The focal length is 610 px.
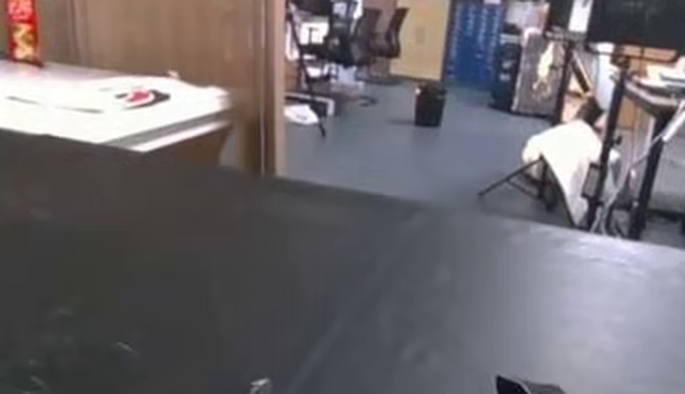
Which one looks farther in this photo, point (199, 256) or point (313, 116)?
point (313, 116)

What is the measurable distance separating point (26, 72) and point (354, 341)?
46.66 inches

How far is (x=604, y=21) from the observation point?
210.8cm

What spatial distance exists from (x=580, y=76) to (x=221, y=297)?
3.705 metres

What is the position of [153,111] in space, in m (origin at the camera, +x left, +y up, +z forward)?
(0.321, 0.143, 1.053)

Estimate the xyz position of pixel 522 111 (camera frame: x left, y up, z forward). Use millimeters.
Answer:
(-1871, 882, 6368)

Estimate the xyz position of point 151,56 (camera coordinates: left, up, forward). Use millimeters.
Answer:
(490, 359, 1606)

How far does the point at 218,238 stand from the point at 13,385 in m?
0.233

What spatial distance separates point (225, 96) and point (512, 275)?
86.8 cm

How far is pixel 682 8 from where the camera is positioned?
6.329 ft

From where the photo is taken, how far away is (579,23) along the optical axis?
2835mm

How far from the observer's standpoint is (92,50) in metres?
1.616

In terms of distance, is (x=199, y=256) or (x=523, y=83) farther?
(x=523, y=83)

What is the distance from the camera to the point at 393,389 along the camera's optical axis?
343 mm

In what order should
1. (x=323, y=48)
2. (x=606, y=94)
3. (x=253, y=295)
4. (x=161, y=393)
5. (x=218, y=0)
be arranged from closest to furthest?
1. (x=161, y=393)
2. (x=253, y=295)
3. (x=218, y=0)
4. (x=606, y=94)
5. (x=323, y=48)

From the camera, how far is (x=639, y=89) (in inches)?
93.76

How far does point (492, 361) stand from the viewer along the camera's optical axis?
1.236 ft

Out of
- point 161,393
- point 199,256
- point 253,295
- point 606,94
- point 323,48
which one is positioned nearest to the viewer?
point 161,393

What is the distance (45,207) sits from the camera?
0.573 meters

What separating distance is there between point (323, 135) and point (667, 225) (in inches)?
97.02

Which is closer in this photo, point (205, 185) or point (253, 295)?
point (253, 295)

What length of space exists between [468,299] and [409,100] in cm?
614.6

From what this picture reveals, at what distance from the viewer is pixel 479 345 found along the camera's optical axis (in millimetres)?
395
